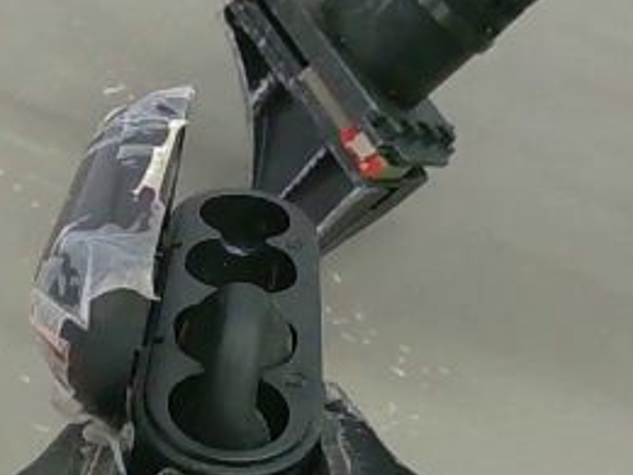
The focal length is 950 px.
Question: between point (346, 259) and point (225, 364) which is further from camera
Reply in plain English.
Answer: The more distant is point (346, 259).

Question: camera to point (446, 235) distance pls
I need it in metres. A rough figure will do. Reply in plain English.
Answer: Approximately 0.47 m.

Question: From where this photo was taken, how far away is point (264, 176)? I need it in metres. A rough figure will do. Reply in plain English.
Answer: I'd say 0.40 m.

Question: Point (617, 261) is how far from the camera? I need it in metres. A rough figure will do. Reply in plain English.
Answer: 0.48 m, roughly.

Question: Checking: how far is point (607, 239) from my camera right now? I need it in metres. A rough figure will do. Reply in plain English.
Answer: Approximately 0.49 m.

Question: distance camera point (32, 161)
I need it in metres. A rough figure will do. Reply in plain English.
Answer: Somewhere near 0.46 m.

